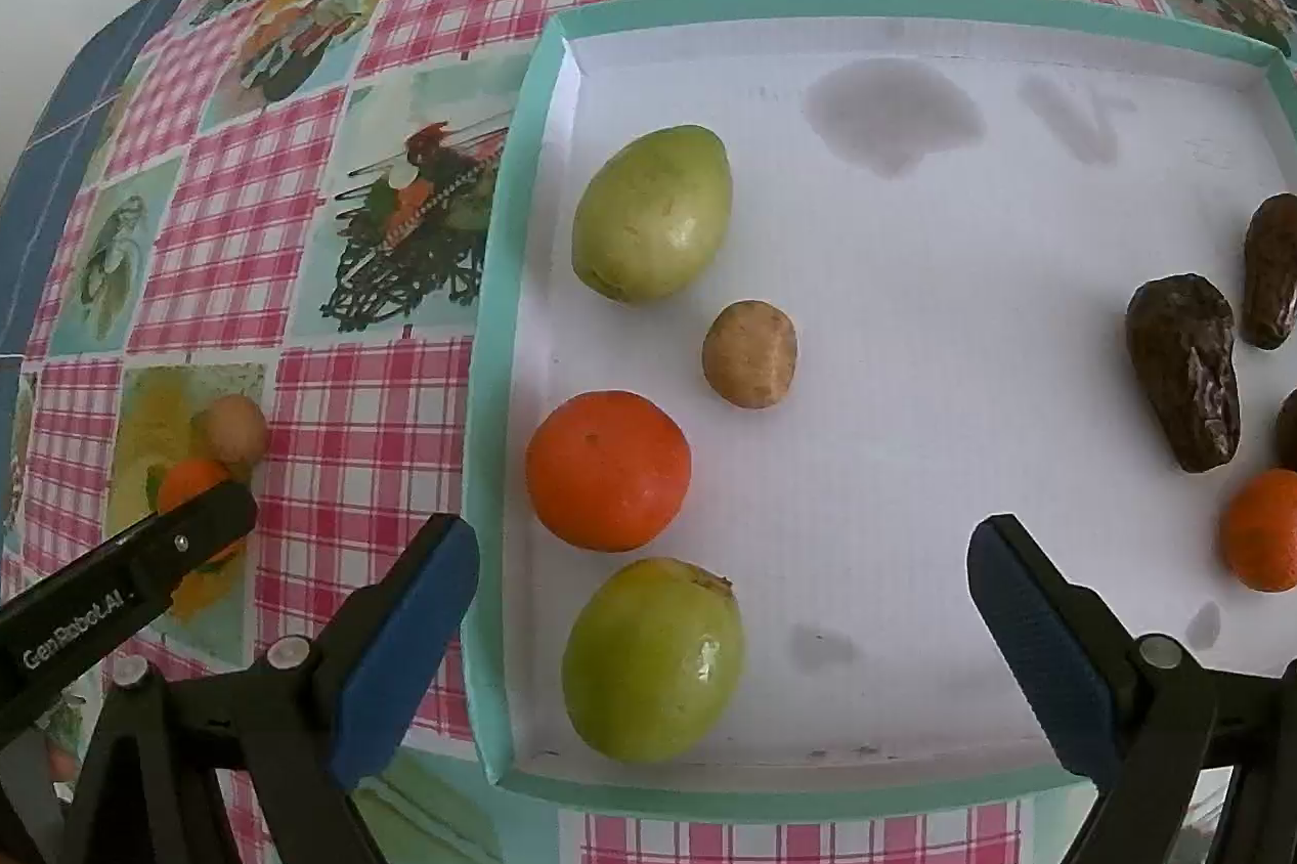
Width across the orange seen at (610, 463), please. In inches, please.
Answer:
approx. 1.5 inches
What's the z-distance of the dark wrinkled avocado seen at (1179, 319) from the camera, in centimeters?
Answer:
approx. 13.3 centimeters
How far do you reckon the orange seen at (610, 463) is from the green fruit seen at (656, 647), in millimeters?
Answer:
approx. 42 millimeters
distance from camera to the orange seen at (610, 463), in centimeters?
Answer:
approx. 13.7 centimeters
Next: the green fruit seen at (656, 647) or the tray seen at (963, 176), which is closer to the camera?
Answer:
the green fruit
